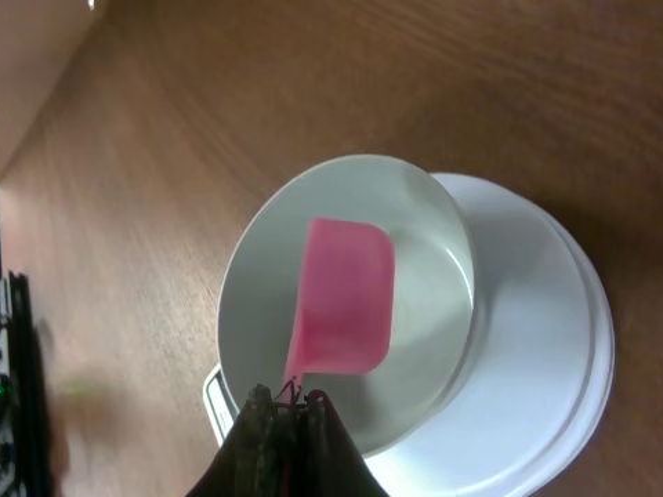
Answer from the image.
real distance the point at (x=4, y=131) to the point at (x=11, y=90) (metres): 0.08
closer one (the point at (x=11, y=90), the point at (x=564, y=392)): point at (x=564, y=392)
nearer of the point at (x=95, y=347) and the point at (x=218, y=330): point at (x=218, y=330)
